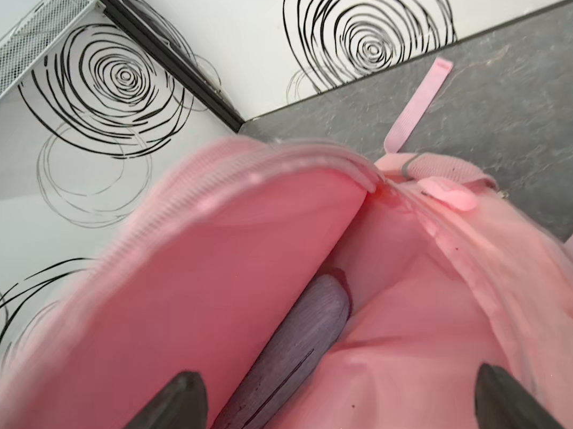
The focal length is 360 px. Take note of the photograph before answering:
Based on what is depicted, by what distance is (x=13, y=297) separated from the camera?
669mm

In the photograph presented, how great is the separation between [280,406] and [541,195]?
274 mm

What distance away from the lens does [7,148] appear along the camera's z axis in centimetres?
66.7

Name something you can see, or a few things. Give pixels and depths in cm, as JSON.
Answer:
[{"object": "flat grey-purple case", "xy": [287, 362], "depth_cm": 27.1}]

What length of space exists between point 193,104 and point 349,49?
41.8cm

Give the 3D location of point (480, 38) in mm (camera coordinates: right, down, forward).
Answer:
(274, -233, 452)

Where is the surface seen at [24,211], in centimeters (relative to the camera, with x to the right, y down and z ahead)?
(-43.5, -1.0, 67.9)

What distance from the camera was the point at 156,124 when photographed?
825mm

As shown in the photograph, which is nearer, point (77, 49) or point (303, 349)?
point (303, 349)

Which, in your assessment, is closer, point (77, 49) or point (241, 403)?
point (241, 403)

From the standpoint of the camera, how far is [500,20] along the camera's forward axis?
1.514 ft

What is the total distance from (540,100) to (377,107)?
24.0cm

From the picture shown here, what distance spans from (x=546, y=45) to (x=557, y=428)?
1.486 feet

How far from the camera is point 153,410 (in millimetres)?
83

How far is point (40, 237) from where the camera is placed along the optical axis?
27.27 inches

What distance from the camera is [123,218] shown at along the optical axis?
30.62 inches

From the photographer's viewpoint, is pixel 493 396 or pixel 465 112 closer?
pixel 493 396

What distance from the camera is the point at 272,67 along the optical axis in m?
0.758
